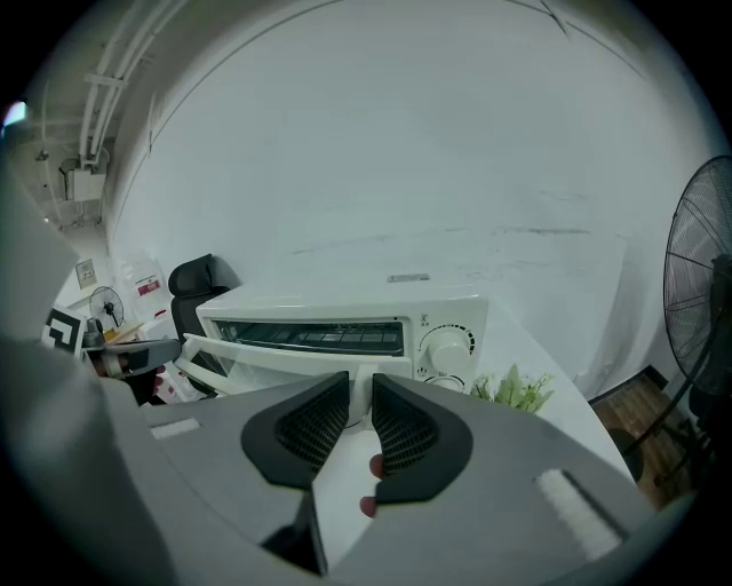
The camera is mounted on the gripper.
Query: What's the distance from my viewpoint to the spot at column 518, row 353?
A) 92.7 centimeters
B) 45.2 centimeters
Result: B) 45.2 centimeters
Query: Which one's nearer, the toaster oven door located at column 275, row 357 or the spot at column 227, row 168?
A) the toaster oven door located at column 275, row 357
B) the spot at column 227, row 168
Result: A) the toaster oven door located at column 275, row 357
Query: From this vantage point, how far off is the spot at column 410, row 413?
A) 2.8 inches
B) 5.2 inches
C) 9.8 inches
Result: A) 2.8 inches
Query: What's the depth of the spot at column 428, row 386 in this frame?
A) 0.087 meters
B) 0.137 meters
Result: A) 0.087 meters
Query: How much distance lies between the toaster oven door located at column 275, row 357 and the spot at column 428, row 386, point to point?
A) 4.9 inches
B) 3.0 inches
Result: A) 4.9 inches
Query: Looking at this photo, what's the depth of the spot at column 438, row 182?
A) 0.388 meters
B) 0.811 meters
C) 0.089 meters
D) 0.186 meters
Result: A) 0.388 meters
